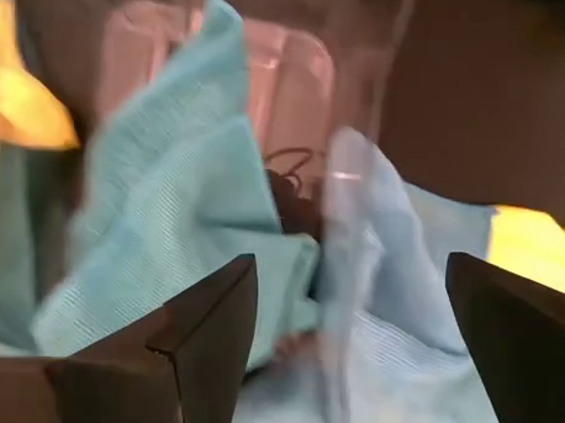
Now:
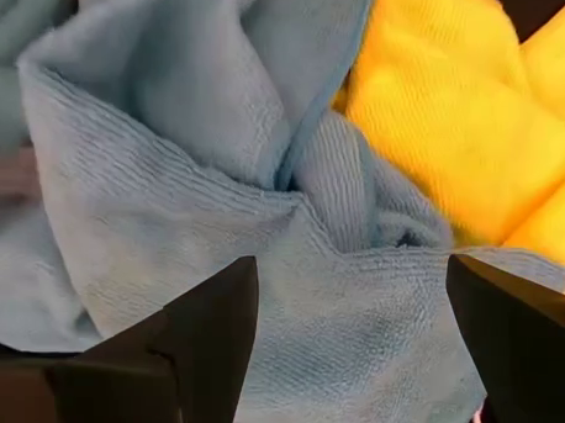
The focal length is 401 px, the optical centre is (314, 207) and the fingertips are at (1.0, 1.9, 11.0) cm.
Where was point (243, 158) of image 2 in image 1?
[448, 339]
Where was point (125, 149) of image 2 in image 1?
[404, 349]
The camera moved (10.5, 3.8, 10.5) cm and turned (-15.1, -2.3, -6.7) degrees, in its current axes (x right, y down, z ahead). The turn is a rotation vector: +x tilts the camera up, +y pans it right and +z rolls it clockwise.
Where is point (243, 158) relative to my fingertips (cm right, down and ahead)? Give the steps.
Match in image 1: (448, 339)
Lens distortion: small
Corrected for the turn = (448, 339) rotated by (15.1, 2.3, 6.7) degrees = (449, 245)
Disparity in x = 449 - 243 = 206 px
Pixels from centre = 449 - 314 = 135 px
Depth = (focal length × move right - pixels from centre × move ahead) / disparity = (401 × 10.5 - 135 × 10.5) / 206 = (4210.5 - 1417.5) / 206 = 2793 / 206 = 13.6 cm
Right of the camera = (x - centre x) × depth / focal length = (243 - 314) × 13.6 / 401 = -2.4 cm
Down from the camera = (y - centre y) × depth / focal length = (158 - 207) × 13.6 / 401 = -1.7 cm
Offset = (right, down, depth) - fingertips = (-2.4, -1.7, 13.6) - (1.0, 1.9, 11.0) = (-3.4, -3.6, 2.6) cm
Between the fingers? no
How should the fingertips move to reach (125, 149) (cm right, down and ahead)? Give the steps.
Match in image 1: (404, 349)
Lens distortion: small
Corrected for the turn = (404, 349) rotated by (15.1, 2.3, 6.7) degrees = (405, 249)
Disparity in x = 405 - 125 = 280 px
Pixels from centre = 405 - 314 = 91 px
Depth = (focal length × move right - pixels from centre × move ahead) / disparity = (401 × 10.5 - 91 × 10.5) / 280 = (4210.5 - 955.5) / 280 = 3255 / 280 = 11.6 cm
Right of the camera = (x - centre x) × depth / focal length = (125 - 314) × 11.6 / 401 = -5.5 cm
Down from the camera = (y - centre y) × depth / focal length = (149 - 207) × 11.6 / 401 = -1.7 cm
Offset = (right, down, depth) - fingertips = (-5.5, -1.7, 11.6) - (1.0, 1.9, 11.0) = (-6.5, -3.6, 0.6) cm
Between the fingers? no
